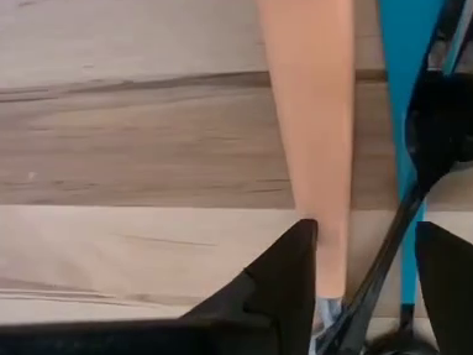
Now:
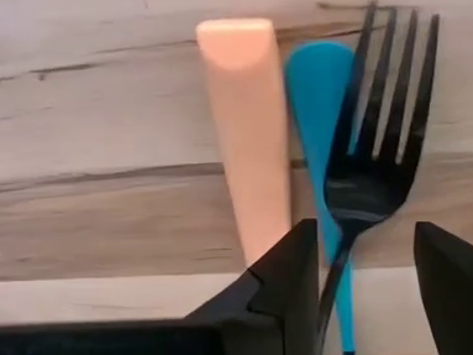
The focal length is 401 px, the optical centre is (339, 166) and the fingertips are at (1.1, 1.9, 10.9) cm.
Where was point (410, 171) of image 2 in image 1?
out of view
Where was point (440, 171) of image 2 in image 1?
out of view
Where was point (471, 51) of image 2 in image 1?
out of view
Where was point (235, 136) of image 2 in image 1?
[286, 50]
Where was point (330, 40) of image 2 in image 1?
out of view
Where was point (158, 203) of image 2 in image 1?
[212, 121]
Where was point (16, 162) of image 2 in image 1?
[43, 64]
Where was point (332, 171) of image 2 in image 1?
[418, 99]
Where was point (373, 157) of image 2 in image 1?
out of view
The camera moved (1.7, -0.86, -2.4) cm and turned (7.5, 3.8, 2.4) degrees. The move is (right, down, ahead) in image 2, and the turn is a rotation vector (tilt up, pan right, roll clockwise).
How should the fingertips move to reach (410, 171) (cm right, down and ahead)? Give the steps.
In image 1: out of view, so can't triangulate
Depth by eye: about 11.9 cm
Right of the camera = (x - centre x) * depth / focal length = (410 - 339) * 11.9 / 401 = 2.1 cm
Down from the camera = (y - centre y) * depth / focal length = (171 - 166) * 11.9 / 401 = 0.1 cm
From the fingertips = (right, down, depth) - fingertips = (2.1, 0.1, 11.9) - (1.1, 1.9, 10.9) = (1.0, -1.8, 1.0) cm
Between the fingers? no
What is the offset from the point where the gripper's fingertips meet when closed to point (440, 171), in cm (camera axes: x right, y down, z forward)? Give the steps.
In image 1: out of view, so can't triangulate
Depth by eye: about 12.4 cm
Right of the camera = (x - centre x) * depth / focal length = (440 - 339) * 12.4 / 401 = 3.1 cm
Down from the camera = (y - centre y) * depth / focal length = (171 - 166) * 12.4 / 401 = 0.2 cm
From the fingertips = (right, down, depth) - fingertips = (3.1, 0.2, 12.4) - (1.1, 1.9, 10.9) = (2.0, -1.7, 1.5) cm
Between the fingers? no
